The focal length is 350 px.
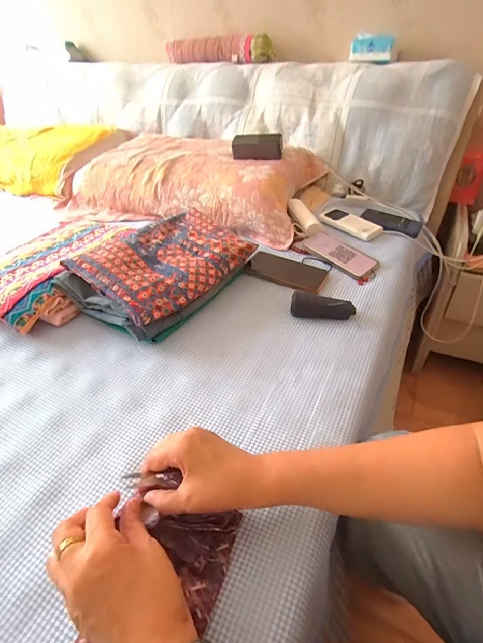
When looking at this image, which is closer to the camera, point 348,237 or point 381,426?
point 381,426

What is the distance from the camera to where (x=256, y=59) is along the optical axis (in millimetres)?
1113

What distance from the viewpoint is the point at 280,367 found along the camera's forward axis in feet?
1.80

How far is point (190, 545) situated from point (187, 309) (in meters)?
0.36

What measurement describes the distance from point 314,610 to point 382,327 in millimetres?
418

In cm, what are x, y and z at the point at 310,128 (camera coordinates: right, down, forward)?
(19.6, -54.8, 99.0)

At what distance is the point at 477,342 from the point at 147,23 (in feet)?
5.14

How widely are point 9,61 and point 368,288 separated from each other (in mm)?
1954

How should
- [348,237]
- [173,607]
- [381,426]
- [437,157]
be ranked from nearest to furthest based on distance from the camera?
1. [173,607]
2. [381,426]
3. [348,237]
4. [437,157]

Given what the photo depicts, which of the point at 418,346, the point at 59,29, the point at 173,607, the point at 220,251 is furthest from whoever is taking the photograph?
the point at 59,29

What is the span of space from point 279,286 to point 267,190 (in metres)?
0.27

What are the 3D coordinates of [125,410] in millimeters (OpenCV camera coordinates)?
(-160, 123, 484)

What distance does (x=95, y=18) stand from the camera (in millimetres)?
1355

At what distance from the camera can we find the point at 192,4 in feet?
3.84

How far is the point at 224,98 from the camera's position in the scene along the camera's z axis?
1.11 metres

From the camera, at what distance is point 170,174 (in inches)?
35.93

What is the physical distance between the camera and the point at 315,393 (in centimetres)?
50.4

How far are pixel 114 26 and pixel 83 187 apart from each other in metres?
0.82

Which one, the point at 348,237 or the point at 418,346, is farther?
the point at 418,346

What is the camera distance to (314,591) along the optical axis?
0.36 metres

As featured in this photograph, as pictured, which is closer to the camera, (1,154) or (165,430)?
(165,430)

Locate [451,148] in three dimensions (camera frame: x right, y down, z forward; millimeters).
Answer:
(570, -470, 950)

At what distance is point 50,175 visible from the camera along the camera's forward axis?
106.1 cm
